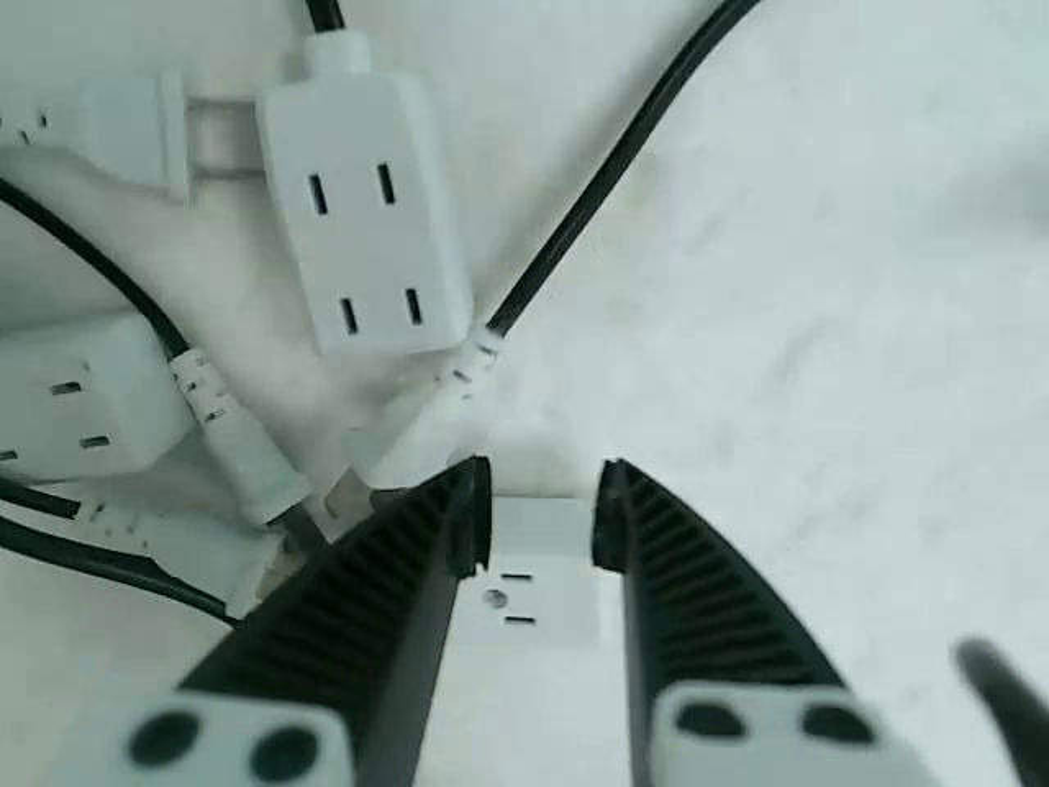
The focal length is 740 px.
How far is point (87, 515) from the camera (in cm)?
14.8
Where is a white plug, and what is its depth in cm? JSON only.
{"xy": [113, 125], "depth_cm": 13.0}
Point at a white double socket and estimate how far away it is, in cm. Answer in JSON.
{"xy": [364, 230], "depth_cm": 12.3}
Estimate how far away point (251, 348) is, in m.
0.15
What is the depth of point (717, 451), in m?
0.16
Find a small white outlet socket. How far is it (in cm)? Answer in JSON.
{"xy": [535, 594], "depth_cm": 15.4}
